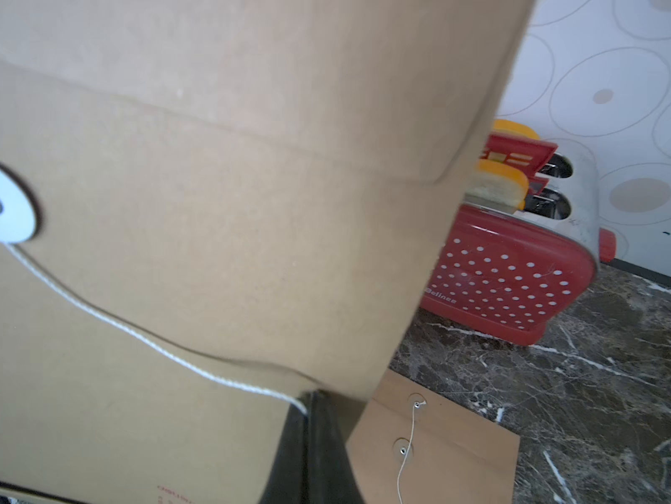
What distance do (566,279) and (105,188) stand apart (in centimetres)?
38.0

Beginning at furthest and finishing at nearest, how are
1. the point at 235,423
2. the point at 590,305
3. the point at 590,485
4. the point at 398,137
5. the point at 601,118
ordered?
the point at 590,305 → the point at 601,118 → the point at 590,485 → the point at 235,423 → the point at 398,137

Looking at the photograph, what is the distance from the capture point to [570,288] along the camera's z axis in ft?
1.03

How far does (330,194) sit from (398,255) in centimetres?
2.0

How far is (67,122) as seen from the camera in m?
0.06

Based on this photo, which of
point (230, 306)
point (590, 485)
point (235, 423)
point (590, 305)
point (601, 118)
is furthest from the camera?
point (590, 305)

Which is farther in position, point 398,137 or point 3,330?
point 3,330

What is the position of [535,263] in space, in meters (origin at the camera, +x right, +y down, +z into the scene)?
(0.202, 0.011, 0.308)

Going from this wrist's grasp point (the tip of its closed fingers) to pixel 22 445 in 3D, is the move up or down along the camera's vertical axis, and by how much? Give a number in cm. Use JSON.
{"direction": "down", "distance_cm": 5.0}

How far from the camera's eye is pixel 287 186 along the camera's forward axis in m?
0.06

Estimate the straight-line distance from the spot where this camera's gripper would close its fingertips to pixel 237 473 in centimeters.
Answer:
6.4

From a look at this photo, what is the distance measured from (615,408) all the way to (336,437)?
0.49 m

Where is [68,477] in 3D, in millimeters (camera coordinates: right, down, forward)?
(-160, 126, 154)

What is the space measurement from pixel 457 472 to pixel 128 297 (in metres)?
0.41

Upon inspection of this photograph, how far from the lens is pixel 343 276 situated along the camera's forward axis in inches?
2.75

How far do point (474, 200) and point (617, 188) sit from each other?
298 millimetres

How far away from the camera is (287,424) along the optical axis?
0.256 ft

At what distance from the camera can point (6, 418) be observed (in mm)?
130

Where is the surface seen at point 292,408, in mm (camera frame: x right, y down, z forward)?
(-13, 44, 84)

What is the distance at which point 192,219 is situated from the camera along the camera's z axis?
0.07m

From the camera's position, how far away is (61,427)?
128 millimetres

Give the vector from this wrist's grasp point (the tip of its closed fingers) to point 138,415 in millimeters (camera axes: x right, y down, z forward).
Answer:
(-77, 16, 19)

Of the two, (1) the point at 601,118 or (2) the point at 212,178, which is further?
(1) the point at 601,118

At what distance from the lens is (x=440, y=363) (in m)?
0.42

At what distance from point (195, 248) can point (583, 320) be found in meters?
0.56

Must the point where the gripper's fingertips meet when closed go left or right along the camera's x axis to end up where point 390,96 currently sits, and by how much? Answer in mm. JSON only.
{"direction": "right", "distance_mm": 18}

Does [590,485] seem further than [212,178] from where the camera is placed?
Yes
